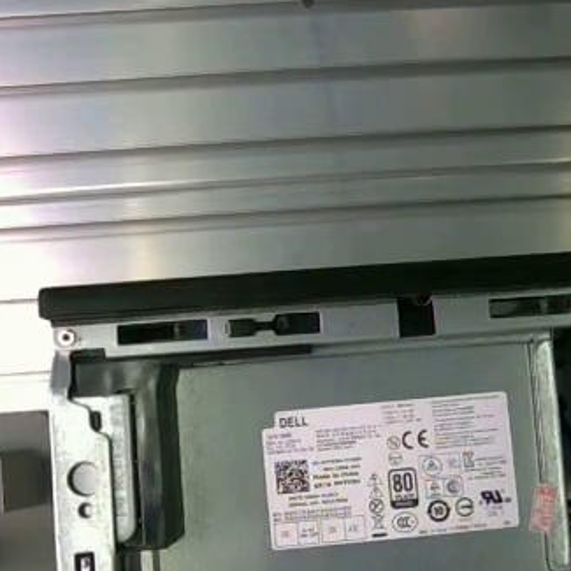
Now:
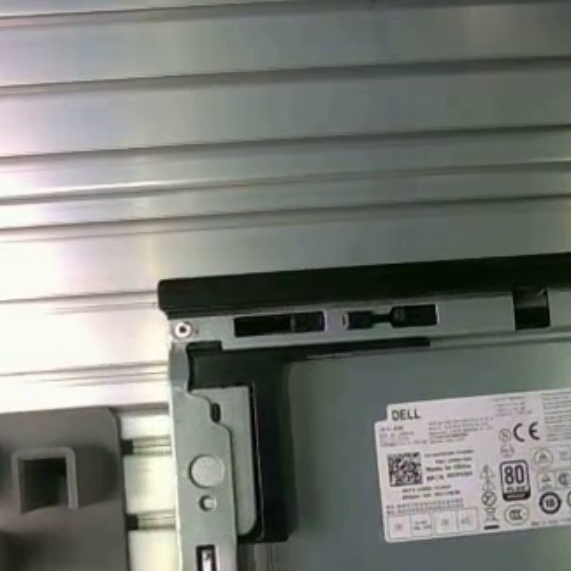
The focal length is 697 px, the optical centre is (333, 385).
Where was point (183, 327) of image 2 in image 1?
[66, 335]
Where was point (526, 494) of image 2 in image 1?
[414, 502]
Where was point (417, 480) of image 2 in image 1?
[304, 487]
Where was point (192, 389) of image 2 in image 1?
[73, 397]
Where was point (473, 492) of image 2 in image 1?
[361, 500]
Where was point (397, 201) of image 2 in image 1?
[334, 204]
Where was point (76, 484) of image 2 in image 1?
[2, 488]
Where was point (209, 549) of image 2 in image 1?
[88, 556]
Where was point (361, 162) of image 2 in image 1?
[298, 166]
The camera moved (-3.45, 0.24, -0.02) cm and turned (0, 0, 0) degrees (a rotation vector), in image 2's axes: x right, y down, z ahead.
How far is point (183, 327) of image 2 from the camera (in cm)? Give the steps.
In image 1: (66, 335)
Lens distortion: small
Corrected for the turn = (66, 335) rotated by (0, 0, 0) degrees = (66, 335)
Disparity in x = 66 − 183 = -117 px
Pixels from centre = 66 − 333 = -267 px
Depth = (focal length × move right − pixels from centre × move ahead) ÷ disparity = (697 × (-3.45) − (-267) × (-0.02)) ÷ (-117) = (-2404.65 − 5.34) ÷ (-117) = -2409.99 ÷ (-117) = 20.6 cm
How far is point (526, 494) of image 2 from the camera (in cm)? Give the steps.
In image 1: (414, 502)
Lens distortion: small
Corrected for the turn = (414, 502) rotated by (0, 0, 0) degrees = (414, 502)
Disparity in x = 414 − 526 = -112 px
Pixels from centre = 414 − 333 = 81 px
Depth = (focal length × move right − pixels from centre × move ahead) ÷ disparity = (697 × (-3.45) − 81 × (-0.02)) ÷ (-112) = (-2404.65 − (-1.62)) ÷ (-112) = -2403.03 ÷ (-112) = 21.5 cm
